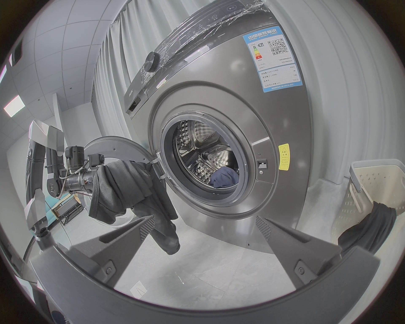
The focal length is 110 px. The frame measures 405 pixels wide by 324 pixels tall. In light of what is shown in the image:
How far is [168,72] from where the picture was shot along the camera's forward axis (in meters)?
0.215

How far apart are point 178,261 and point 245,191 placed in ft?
1.772

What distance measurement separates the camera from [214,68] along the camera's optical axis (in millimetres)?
166

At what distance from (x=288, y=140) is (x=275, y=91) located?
0.086 metres

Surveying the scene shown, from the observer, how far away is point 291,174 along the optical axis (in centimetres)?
18.0

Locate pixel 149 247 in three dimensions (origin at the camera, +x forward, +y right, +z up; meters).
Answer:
(0.560, -0.350, -0.566)

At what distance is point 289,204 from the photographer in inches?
8.16

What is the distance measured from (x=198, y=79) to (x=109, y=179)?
10.85 inches

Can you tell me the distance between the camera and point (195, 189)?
1.466ft

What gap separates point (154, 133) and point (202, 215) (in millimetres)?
401

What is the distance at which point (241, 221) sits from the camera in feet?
1.078

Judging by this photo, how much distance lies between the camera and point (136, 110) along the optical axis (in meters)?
0.367

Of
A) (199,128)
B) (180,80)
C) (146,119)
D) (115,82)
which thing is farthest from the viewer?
(115,82)

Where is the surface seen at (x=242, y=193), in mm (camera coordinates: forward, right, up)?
(275, 105, -84)

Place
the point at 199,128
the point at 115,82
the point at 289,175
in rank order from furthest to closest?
1. the point at 115,82
2. the point at 199,128
3. the point at 289,175

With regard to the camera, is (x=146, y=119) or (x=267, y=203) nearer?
(x=267, y=203)

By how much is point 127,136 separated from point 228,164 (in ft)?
4.625

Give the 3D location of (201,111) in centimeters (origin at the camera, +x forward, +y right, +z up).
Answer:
(24.0, -0.3, 11.6)

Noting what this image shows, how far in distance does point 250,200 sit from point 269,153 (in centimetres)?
14.7

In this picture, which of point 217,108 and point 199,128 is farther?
point 199,128

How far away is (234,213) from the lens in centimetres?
33.6

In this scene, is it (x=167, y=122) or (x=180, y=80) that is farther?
(x=167, y=122)

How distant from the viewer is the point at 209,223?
460mm
